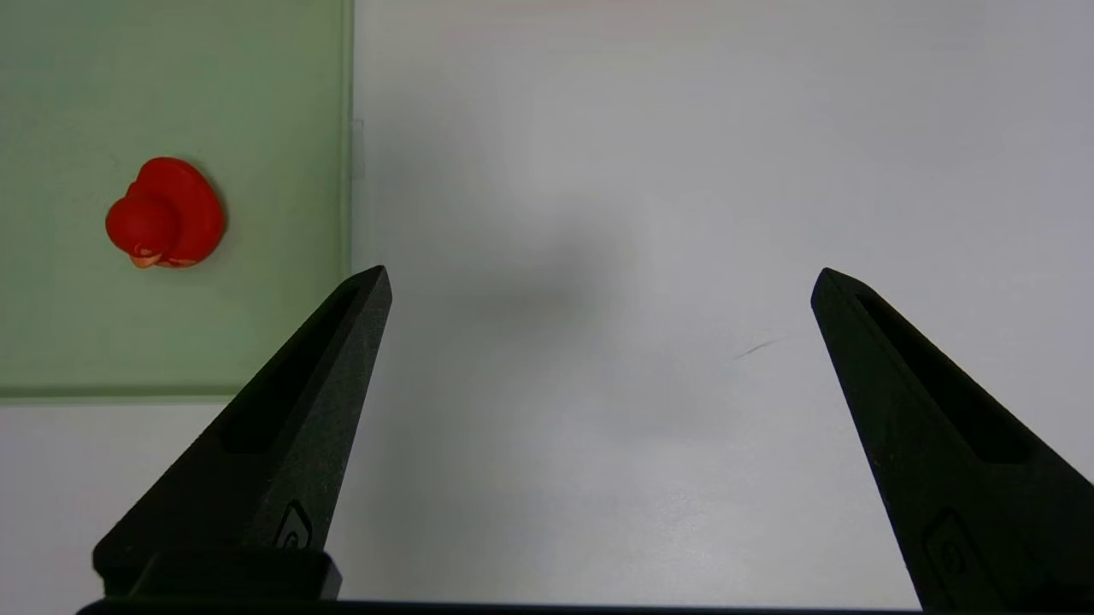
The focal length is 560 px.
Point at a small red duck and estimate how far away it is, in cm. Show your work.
Position in the image: (165, 220)
Opposite edges: (130, 256), (206, 180)
Size in pixels = √((206 − 130)² + (256 − 180)²) = 107 px
Physical size ≈ 4.8 cm
Depth = focal length × physical size ÷ size in pixels = 560 × 4.8 ÷ 107 = 25.1 cm
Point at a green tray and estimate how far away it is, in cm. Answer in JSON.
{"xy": [202, 82], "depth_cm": 28.2}
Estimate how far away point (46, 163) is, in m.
0.278
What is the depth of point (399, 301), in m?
0.276
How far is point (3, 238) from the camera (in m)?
0.276
